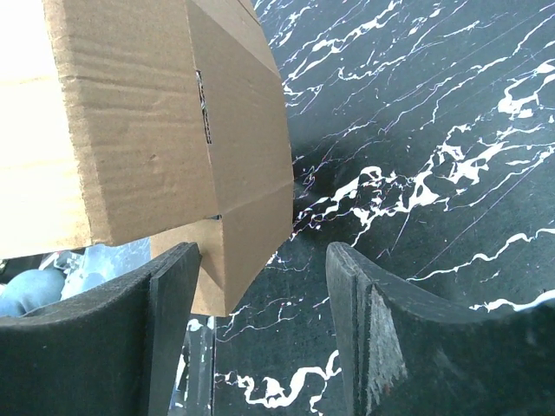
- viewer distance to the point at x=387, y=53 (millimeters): 333
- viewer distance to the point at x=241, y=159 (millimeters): 180
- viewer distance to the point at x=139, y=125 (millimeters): 112
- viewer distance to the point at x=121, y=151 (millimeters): 106
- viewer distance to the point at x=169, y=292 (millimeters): 116
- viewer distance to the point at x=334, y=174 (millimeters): 323
